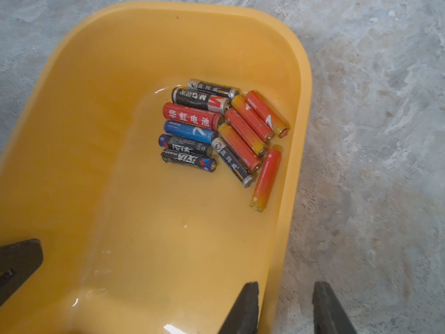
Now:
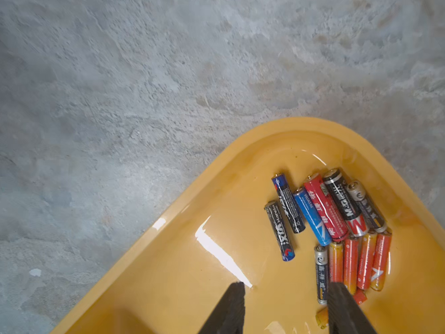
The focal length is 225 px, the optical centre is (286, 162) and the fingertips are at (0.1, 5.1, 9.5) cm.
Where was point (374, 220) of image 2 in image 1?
[219, 91]
